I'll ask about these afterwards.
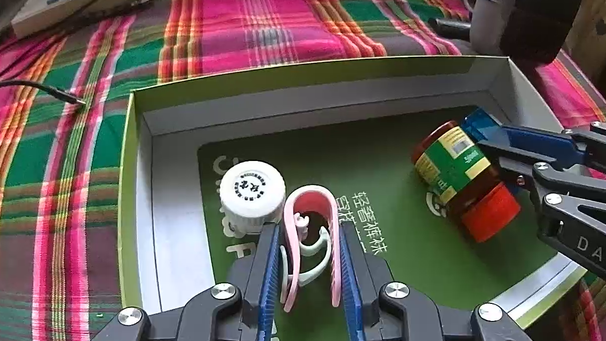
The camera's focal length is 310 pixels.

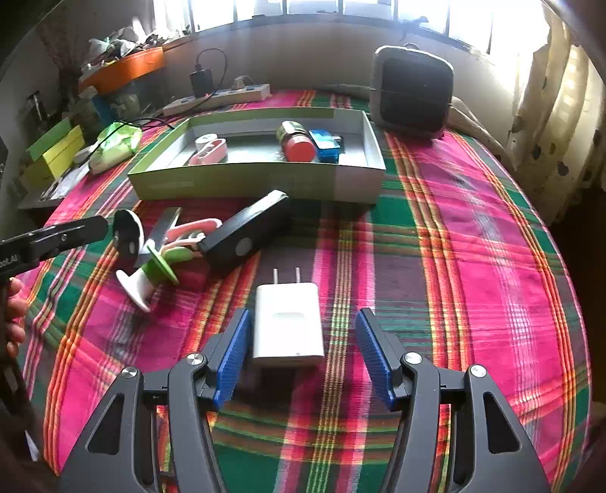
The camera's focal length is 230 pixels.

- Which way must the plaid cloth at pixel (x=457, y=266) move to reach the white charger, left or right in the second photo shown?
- left
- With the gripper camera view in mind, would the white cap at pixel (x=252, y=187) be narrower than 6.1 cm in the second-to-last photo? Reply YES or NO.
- YES
